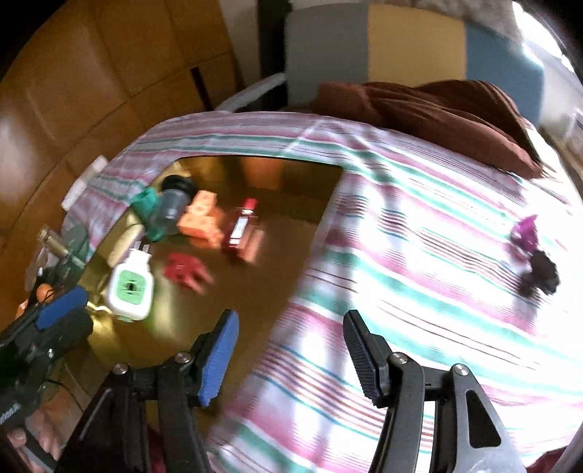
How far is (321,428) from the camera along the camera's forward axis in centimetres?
13.0

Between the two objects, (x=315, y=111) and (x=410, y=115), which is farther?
(x=315, y=111)

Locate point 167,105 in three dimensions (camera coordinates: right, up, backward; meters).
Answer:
(-0.594, 0.725, -0.791)

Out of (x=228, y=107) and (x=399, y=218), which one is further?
(x=228, y=107)

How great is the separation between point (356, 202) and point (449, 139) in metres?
0.247

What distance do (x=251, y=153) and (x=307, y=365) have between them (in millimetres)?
328

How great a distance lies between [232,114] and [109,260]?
46.7 cm

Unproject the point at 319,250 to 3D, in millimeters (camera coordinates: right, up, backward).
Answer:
(29, 4, -220)

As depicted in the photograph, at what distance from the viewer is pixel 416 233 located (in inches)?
8.36

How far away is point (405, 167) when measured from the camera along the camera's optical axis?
27.2 cm

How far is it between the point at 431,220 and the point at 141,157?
2.260ft

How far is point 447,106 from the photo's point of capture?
33.5cm

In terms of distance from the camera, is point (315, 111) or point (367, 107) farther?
point (315, 111)

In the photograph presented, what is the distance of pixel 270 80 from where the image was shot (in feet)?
2.369

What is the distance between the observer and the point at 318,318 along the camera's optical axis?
0.181 metres

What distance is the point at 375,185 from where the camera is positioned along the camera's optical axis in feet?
0.838

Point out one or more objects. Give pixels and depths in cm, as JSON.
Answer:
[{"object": "green label", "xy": [130, 287], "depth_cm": 18.9}, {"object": "red bottle", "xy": [241, 227], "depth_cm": 22.7}]

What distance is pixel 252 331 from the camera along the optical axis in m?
0.189
